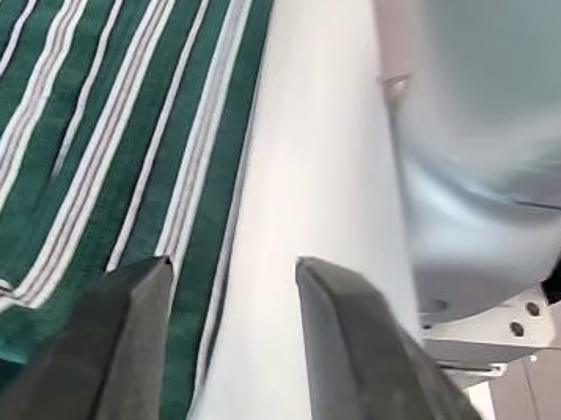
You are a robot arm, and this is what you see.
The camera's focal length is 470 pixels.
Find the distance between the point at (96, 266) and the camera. 15.9 cm
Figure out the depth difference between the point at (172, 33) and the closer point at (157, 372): 14.4 cm
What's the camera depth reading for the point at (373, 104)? 23.8 cm
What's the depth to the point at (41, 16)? 21.2 cm
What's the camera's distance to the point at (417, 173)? 22.5 cm
